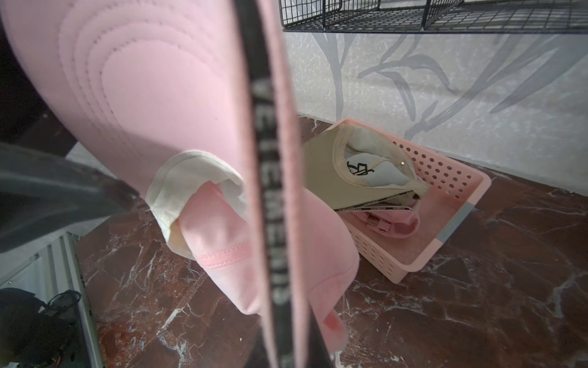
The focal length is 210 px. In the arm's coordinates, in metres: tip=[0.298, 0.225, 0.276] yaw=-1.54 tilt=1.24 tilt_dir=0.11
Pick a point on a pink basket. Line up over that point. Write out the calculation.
Pink basket: at (460, 184)
Where the gripper would land: (330, 367)
Error right in the image: about 0.259 m
Error up in the image: about 0.222 m
Image right, in the arm's axes = (cos(yaw), sin(yaw)) = (cos(-1.54), sin(-1.54)) = (0.031, -1.000)
Image up, in the arm's axes = (-sin(yaw), cos(yaw)) = (1.000, 0.031)
Move = error right * image right + error up * image up = 0.259 * (0.031, -1.000) + 0.222 * (1.000, 0.031) = (0.230, -0.252) m
Goal = tip + move = (0.298, 0.225) + (0.230, -0.252) = (0.528, -0.027) m
Length of the move = sqrt(0.230^2 + (-0.252)^2) = 0.341 m
Lined up to begin with (within 0.02 m)? 0.341 >= 0.02, so no
